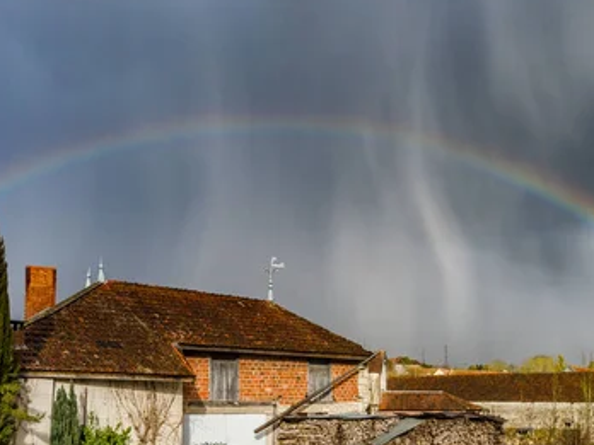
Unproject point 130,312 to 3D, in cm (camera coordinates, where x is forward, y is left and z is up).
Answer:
(2729, 509, -277)

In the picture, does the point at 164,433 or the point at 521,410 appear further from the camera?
the point at 521,410

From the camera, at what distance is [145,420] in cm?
2378

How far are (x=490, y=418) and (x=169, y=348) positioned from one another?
1287cm

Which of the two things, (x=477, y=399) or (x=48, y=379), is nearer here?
(x=48, y=379)

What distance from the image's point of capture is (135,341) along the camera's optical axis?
25226mm

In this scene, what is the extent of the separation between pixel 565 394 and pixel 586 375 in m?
2.33

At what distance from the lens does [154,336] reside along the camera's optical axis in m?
26.1

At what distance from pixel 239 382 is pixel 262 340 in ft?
6.22

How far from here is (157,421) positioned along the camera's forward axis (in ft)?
78.9

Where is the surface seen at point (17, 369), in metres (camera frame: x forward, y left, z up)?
(20.40, 6.37, -3.35)

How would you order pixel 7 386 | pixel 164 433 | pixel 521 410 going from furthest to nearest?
pixel 521 410, pixel 164 433, pixel 7 386

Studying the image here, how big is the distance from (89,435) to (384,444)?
981 centimetres

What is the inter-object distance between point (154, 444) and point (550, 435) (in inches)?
997

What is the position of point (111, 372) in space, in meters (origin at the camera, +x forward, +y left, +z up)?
(22.61, 4.69, -3.81)

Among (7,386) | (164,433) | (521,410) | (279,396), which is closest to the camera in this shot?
(7,386)

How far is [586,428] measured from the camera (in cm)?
4667

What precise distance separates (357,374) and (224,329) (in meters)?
6.28

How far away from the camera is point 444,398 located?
52.1m

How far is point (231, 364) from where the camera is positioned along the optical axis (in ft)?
91.6

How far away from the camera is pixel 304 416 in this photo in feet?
92.3

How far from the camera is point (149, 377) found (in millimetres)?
23583
